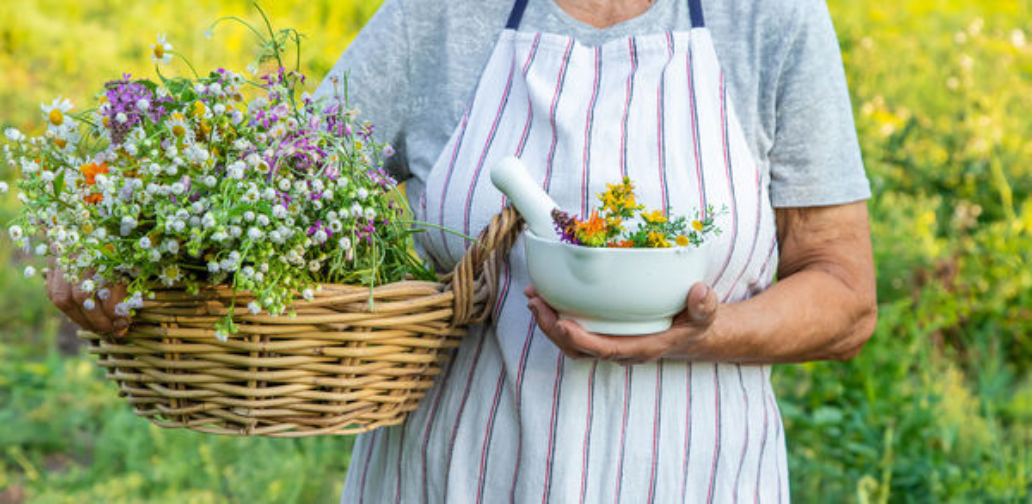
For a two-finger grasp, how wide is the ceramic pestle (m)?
0.03 m
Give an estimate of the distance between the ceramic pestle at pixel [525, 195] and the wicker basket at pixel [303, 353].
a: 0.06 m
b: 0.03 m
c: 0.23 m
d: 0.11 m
c
